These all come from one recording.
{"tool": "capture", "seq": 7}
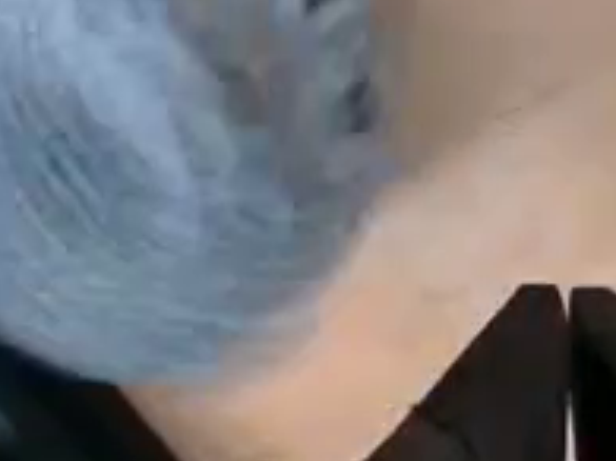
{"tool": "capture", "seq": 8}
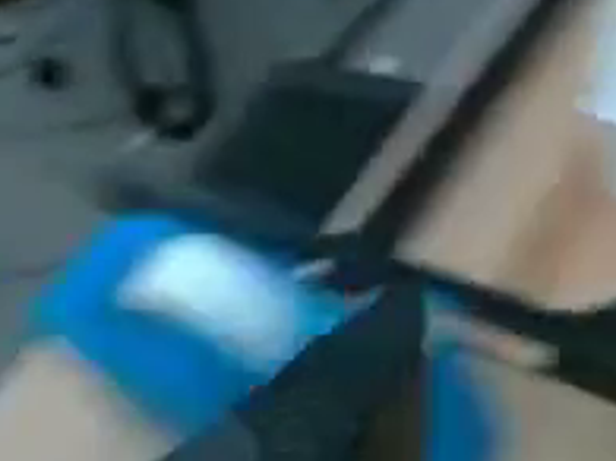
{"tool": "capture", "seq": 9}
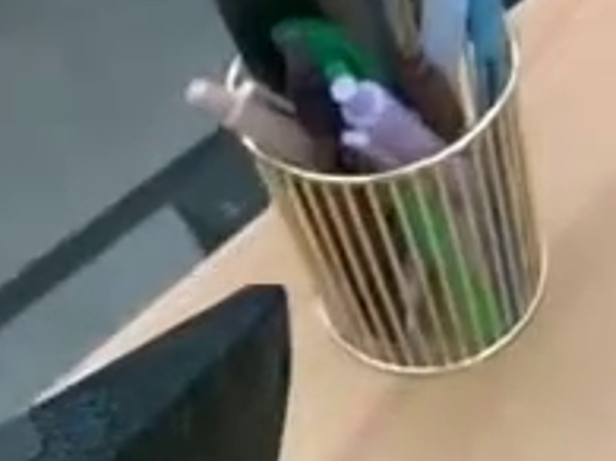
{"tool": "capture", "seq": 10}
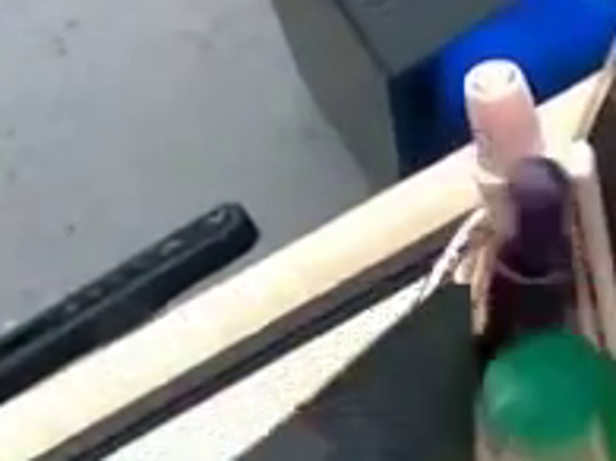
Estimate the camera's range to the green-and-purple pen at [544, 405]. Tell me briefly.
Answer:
Looks like 9.5 centimeters.
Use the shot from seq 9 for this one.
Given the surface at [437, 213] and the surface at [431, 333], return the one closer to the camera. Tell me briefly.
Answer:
The surface at [437, 213] is closest.
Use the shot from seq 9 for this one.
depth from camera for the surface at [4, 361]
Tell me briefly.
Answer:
I'd estimate 165.0 centimeters.
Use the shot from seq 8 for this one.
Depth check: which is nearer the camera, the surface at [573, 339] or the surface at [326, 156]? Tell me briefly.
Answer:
It looks like the surface at [573, 339] is nearer.
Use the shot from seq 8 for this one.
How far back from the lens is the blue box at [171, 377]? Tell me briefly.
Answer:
Roughly 27.1 centimeters.
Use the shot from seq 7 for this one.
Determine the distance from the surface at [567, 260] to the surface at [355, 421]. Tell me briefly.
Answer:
approx 4.7 centimeters
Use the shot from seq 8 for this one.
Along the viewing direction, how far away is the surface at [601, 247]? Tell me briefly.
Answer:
It's 48.5 centimeters away.
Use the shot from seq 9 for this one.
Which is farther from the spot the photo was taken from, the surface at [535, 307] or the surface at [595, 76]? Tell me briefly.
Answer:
The surface at [595, 76] is the more distant one.
